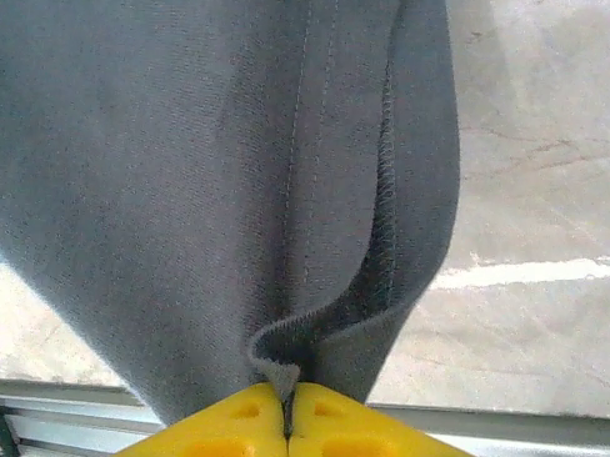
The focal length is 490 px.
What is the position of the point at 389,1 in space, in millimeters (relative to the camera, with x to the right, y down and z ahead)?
(25, -67, 146)

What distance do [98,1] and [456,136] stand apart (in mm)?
137

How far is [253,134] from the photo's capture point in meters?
0.148

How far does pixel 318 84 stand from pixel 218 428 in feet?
0.356

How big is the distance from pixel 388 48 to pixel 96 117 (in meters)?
0.101

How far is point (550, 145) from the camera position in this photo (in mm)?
155

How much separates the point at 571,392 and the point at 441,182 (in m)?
0.099

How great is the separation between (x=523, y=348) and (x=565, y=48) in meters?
0.101

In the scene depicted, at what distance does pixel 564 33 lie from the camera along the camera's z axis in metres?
0.145

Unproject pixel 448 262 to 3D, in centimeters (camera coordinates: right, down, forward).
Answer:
(5.2, 1.2, 18.2)

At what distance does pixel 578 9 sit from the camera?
0.141m

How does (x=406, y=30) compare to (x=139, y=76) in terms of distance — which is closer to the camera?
(x=406, y=30)

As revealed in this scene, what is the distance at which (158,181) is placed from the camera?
0.507ft

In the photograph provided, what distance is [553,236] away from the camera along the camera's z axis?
0.163 meters

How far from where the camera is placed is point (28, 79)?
17.4cm

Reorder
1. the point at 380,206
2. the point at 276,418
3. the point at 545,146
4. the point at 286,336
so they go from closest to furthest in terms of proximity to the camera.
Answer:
the point at 276,418
the point at 286,336
the point at 380,206
the point at 545,146

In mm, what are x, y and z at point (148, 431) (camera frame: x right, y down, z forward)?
(-97, 125, 298)

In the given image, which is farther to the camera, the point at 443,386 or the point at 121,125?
the point at 443,386

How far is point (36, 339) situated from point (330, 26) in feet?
0.978

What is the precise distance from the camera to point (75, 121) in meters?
0.169

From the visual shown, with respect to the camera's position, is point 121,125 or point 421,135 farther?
point 121,125

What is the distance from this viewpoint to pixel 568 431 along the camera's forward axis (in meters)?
0.180

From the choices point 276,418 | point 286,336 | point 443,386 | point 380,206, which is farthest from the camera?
point 443,386
